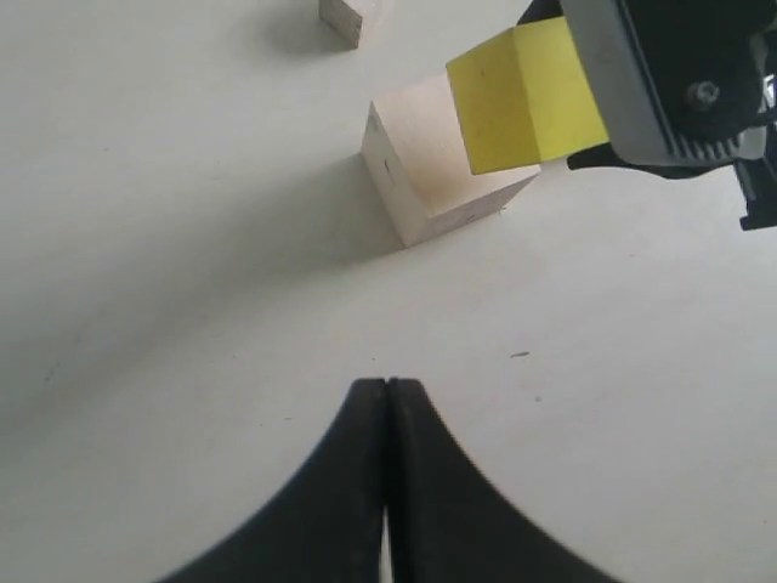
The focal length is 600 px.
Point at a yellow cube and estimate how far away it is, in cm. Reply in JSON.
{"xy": [527, 109], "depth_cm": 24.2}
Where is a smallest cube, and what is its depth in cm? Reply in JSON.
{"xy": [355, 18], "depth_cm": 42.2}
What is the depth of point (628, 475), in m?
0.409
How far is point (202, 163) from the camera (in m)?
0.418
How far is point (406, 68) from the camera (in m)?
0.453
